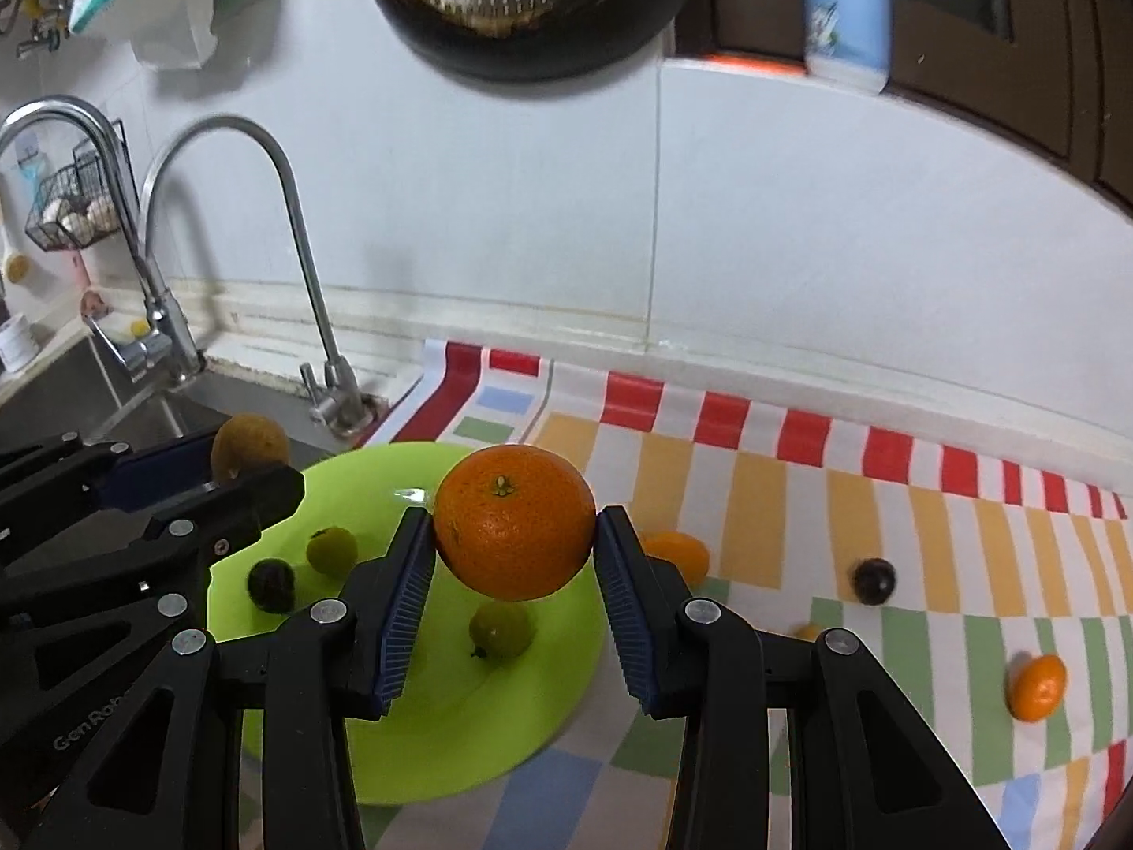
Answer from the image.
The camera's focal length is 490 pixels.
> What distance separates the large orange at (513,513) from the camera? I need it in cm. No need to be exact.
about 11 cm
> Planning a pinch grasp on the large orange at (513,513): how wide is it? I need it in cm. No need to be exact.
about 4 cm
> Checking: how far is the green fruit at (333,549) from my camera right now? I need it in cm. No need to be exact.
about 24 cm
